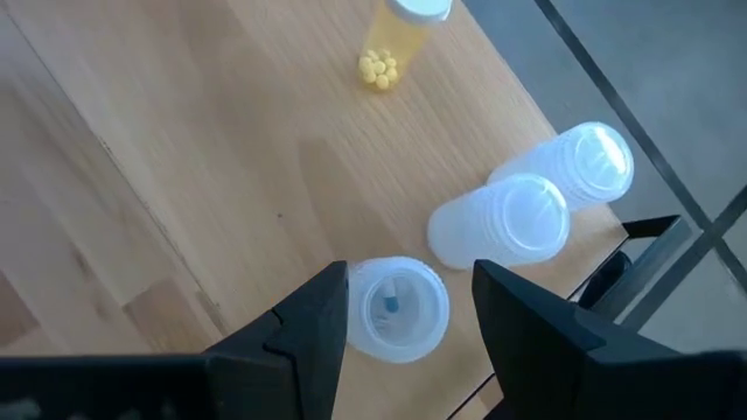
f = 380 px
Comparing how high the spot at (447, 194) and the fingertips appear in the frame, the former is higher.
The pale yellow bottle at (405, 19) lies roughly 0.09 m from the fingertips.
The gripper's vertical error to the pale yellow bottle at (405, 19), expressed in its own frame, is 0.07 m up.
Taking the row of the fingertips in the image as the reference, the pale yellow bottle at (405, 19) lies above it.
